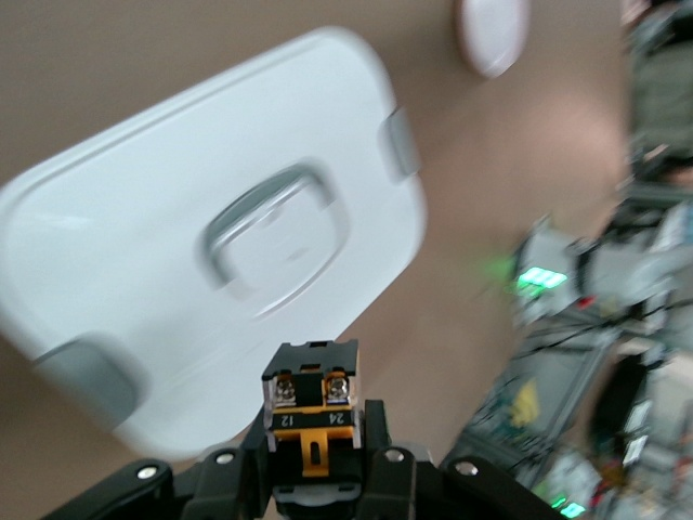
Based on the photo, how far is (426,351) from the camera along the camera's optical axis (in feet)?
2.548

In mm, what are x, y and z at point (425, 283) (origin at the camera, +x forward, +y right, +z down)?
(737, 132, 33)

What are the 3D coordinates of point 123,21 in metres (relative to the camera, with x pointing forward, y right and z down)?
(0.367, -0.200, -0.215)

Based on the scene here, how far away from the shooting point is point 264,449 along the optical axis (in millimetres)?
130

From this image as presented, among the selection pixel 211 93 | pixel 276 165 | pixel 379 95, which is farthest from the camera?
pixel 379 95

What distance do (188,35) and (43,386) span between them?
13.96 inches

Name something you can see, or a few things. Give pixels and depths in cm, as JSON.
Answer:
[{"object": "tiny black-bodied orange switch", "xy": [312, 416], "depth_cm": 12.8}]

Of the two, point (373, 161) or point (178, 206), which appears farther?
point (373, 161)

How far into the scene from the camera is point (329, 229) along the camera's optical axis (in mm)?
374

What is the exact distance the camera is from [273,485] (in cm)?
13.1

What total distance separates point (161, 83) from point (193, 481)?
0.390m

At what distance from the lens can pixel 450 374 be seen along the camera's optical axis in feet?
2.798

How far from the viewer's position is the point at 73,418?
1.292ft

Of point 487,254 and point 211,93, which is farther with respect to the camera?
point 487,254

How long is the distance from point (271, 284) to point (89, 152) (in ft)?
0.512

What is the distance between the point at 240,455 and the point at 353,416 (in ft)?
0.114

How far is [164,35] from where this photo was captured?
39.1cm

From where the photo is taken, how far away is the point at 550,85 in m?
0.937
